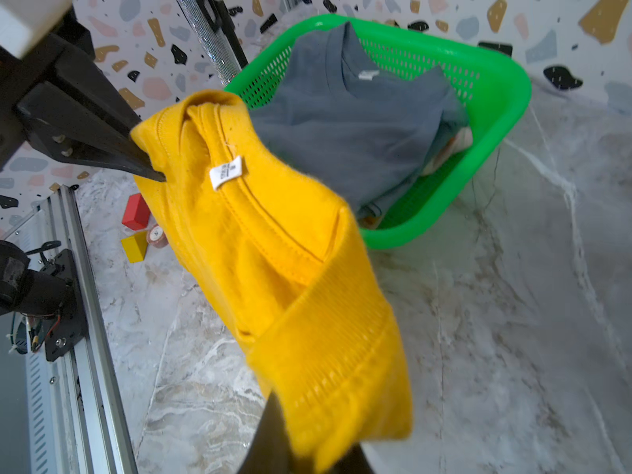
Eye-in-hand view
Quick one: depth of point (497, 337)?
10.9 inches
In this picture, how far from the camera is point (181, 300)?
15.6 inches
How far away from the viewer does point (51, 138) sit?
6.5 inches
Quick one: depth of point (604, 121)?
13.5 inches
